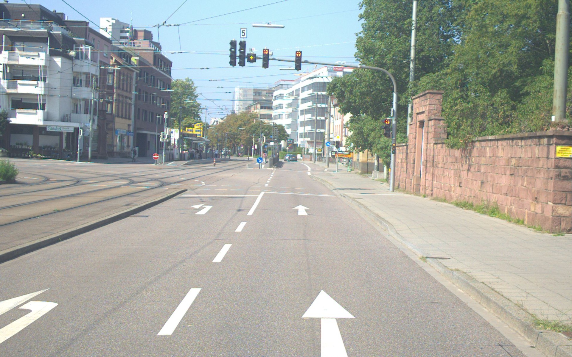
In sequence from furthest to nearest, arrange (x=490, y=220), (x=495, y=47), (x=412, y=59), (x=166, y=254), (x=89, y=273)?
1. (x=412, y=59)
2. (x=495, y=47)
3. (x=490, y=220)
4. (x=166, y=254)
5. (x=89, y=273)

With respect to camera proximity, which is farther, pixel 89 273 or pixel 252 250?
pixel 252 250

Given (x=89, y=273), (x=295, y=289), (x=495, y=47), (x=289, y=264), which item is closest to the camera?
(x=295, y=289)

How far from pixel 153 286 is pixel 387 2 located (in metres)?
47.0

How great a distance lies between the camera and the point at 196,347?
8.24 m

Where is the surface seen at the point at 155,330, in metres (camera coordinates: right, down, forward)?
(-1.15, 1.38, 9.11)

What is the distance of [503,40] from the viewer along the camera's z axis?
141ft

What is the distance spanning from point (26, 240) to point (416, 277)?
7205 mm

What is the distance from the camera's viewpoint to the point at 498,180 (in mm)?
25534

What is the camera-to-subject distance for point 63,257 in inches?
607

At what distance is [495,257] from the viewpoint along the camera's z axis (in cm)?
1564

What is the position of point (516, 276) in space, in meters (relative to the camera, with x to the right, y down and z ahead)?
(2.89, 1.25, 12.66)

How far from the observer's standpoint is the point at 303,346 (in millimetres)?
8384

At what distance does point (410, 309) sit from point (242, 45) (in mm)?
33601

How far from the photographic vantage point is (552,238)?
19.0 metres

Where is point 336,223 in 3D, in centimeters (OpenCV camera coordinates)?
(120, 111, 2339)

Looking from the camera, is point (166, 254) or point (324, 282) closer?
point (324, 282)

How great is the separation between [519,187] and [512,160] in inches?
40.6

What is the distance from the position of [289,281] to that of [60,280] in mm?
2853

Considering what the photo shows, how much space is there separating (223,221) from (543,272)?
11672 mm

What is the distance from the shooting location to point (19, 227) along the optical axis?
778 inches

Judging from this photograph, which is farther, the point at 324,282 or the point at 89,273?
the point at 89,273

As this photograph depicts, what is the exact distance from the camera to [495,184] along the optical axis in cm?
2597
